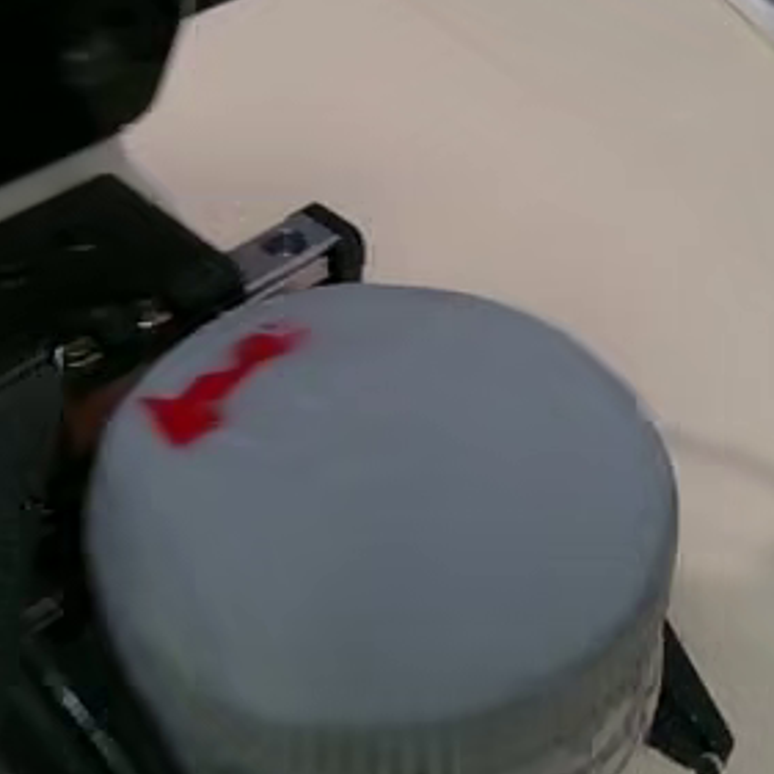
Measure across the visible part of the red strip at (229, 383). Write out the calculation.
Actual size ≈ 1.5 cm
Opposite edges: (157, 428), (305, 337)
Size in the image = √((305 - 157)² + (428 - 337)²) = 174 px
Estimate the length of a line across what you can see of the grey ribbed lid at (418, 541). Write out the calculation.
Actual size ≈ 4.7 cm
Opposite edges: (89, 541), (673, 541)
Size in the image = 673 - 89 = 584 px
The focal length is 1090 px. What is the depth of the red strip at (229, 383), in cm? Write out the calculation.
Distance = focal length × actual size / size in the image = 1090 × 1.5 / 174 = 9.4 cm
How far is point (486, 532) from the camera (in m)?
0.08
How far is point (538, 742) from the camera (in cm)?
7.7
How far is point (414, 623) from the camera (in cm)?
7.7
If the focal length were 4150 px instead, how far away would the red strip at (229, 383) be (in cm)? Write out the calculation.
Distance = focal length × actual size / size in the image = 4150 × 1.5 / 174 = 35.8 cm
